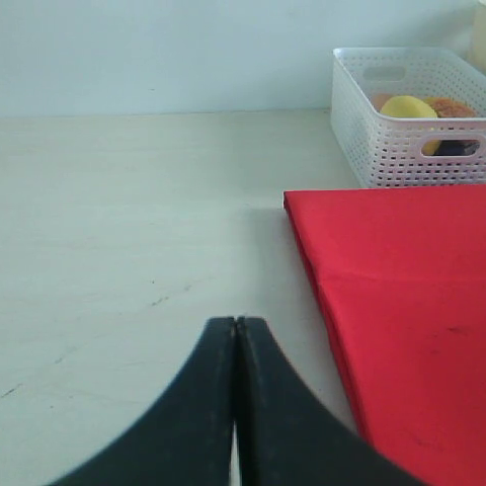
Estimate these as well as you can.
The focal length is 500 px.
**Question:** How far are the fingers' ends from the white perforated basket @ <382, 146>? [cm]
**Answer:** around 38.2 cm

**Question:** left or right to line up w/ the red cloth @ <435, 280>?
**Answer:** right

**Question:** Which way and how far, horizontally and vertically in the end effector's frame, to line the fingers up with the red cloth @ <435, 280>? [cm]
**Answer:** right: 14.8 cm / down: 10.2 cm

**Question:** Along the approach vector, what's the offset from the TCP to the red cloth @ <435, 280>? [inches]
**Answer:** around 9.2 in

